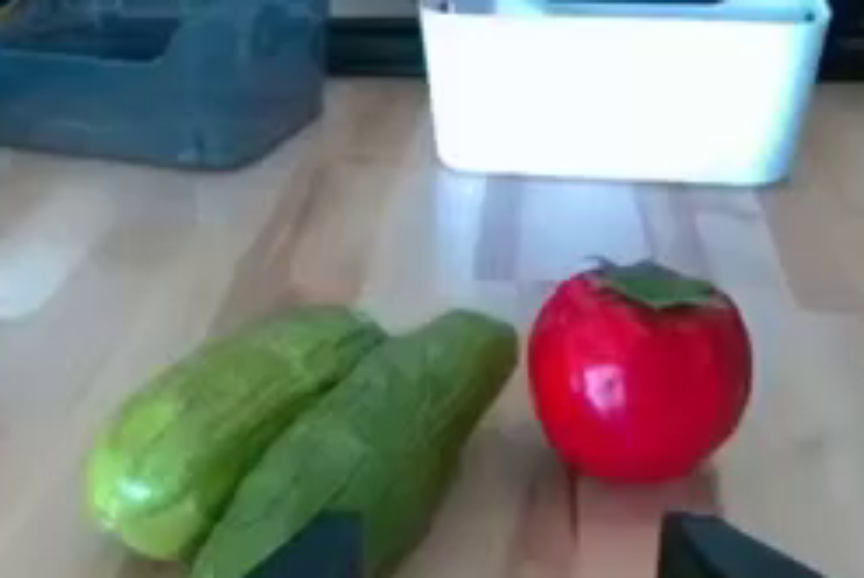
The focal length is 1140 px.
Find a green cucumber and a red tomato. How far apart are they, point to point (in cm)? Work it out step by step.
Green cucumber: at (187, 436), depth ≈ 31.5 cm
Red tomato: at (638, 348), depth ≈ 32.1 cm
Difference across the image ≈ 12.9 cm
Depth difference = 32.1 - 31.5 = 0.6 cm
Distance = sqrt(difference across the image^2 + depth difference^2) = sqrt(12.9^2 + 0.6^2) = 12.9 cm
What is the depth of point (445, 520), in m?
0.35
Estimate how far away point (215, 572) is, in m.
0.29
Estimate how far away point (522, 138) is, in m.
0.55
